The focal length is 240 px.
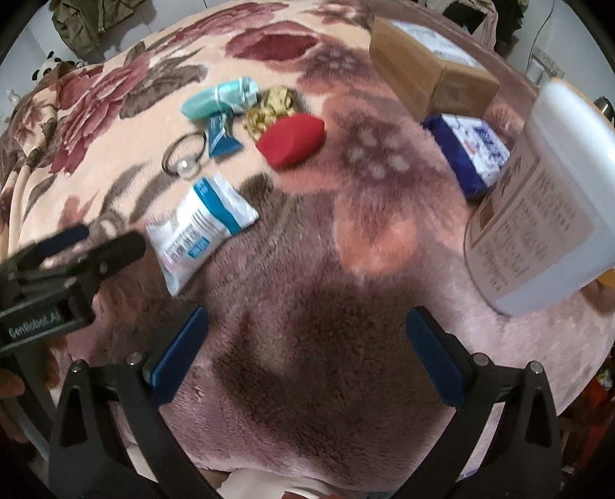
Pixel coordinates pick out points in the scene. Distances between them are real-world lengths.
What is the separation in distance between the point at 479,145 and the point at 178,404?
344mm

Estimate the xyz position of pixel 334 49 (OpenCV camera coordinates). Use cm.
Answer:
(4.6, -29.6, 26.5)

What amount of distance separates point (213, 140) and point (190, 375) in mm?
211

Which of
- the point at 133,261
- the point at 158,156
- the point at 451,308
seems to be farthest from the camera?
the point at 158,156

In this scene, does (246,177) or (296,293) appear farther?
(246,177)

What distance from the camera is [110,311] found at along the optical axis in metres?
0.185

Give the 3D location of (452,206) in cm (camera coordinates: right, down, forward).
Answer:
(12.1, -3.1, 16.3)

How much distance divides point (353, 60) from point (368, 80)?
2.44 inches

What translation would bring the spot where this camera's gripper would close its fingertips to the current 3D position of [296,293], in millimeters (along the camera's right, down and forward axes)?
(-6, -3, 30)

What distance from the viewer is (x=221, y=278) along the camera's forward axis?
0.176 meters

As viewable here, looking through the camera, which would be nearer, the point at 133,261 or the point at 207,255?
the point at 133,261

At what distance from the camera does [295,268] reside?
0.547ft

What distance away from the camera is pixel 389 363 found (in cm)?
12.9

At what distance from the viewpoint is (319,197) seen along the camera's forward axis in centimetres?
17.7

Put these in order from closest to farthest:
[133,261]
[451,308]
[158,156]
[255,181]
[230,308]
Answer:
[133,261] → [451,308] → [230,308] → [255,181] → [158,156]

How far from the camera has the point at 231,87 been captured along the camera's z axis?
0.670 feet

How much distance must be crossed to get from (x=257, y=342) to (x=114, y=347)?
16.2 centimetres

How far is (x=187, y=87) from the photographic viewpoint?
0.267 metres

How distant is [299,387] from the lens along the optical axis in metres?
0.133

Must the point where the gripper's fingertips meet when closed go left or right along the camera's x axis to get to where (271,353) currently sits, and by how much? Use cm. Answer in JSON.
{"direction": "left", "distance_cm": 2.3}

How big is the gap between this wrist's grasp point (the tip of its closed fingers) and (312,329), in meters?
0.025

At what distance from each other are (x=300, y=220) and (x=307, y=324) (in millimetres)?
76

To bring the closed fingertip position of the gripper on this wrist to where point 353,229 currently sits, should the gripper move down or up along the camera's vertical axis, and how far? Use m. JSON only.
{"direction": "up", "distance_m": 0.047}

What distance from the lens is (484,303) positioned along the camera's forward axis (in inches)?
5.19

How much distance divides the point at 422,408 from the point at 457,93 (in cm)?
26.8

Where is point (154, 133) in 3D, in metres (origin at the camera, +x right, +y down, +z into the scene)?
(-0.203, -0.151, 0.248)

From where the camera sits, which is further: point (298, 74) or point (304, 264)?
point (298, 74)
